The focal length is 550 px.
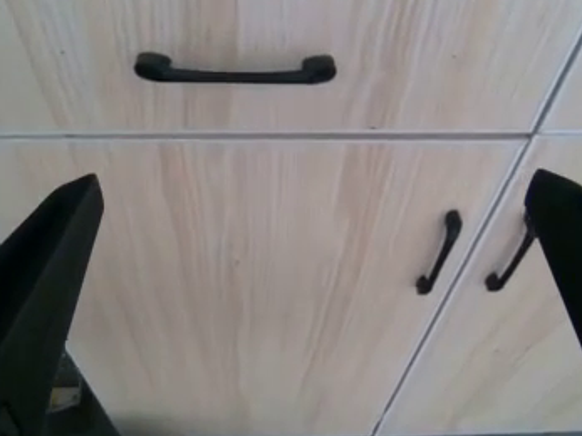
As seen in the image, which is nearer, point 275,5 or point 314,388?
point 275,5

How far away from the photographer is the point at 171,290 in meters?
0.630

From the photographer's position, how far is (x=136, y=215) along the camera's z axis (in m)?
0.520

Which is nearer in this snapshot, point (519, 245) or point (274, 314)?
point (519, 245)

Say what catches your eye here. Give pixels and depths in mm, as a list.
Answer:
- drawer [235,69]: 382 mm
- doors [460,245]: 567 mm

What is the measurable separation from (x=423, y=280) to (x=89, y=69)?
15.74 inches

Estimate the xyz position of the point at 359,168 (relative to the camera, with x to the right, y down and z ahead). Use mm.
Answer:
(61, -43, 486)

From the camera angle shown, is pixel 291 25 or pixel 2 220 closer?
pixel 291 25

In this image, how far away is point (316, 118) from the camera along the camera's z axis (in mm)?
430

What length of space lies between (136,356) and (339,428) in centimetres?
44.1

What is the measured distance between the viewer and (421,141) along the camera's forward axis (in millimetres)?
464

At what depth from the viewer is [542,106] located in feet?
1.456

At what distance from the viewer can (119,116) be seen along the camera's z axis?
0.411m

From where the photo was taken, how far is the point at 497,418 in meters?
1.008

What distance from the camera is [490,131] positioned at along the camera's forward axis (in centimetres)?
46.1

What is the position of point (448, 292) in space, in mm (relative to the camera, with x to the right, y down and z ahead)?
(183, 87, 646)

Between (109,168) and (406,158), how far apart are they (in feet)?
0.831

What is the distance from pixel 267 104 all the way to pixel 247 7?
0.085 m
